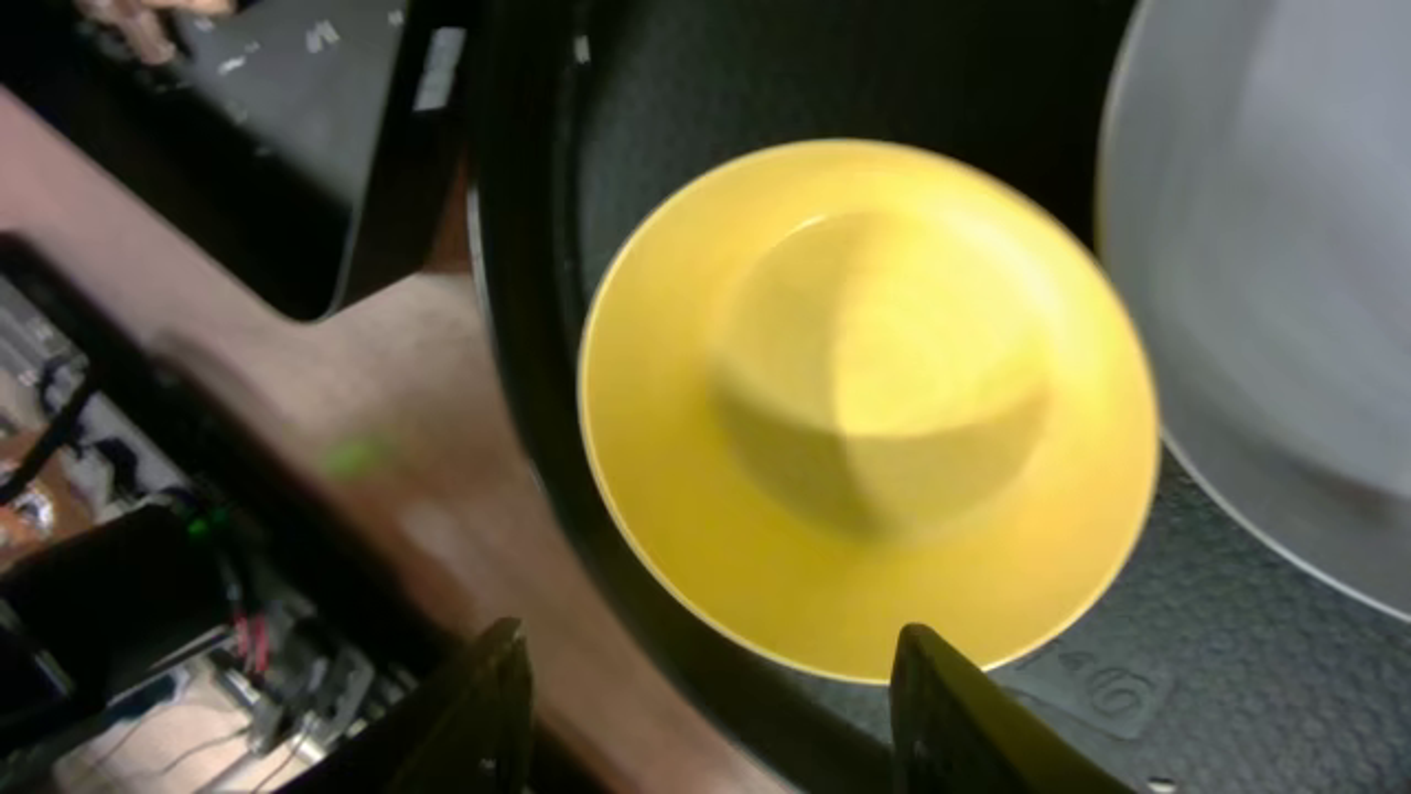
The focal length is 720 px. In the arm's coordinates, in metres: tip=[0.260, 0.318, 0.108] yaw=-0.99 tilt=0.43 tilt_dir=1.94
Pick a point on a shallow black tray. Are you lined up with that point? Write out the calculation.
Shallow black tray: pixel (1222, 682)
Going straight down, the gripper lands at: (871, 402)
Error right in the picture ≈ 0.093 m
Error up in the picture ≈ -0.062 m
Picture right, in the arm's axes = (cos(yaw), sin(yaw)) = (cos(-0.99), sin(-0.99)) = (0.549, -0.836)
Picture up, in the arm's axes = (-sin(yaw), cos(yaw)) = (0.836, 0.549)
Move = error right × picture right + error up × picture up = 0.093 × (0.549, -0.836) + (-0.062) × (0.836, 0.549) = (-0.001, -0.112) m
New position = tip + move = (0.260, 0.318) + (-0.001, -0.112) = (0.259, 0.206) m
Distance to move = √((-0.001)² + (-0.112)²) = 0.112 m
Lined up (within 0.02 m)? 0.112 ≥ 0.02, so no
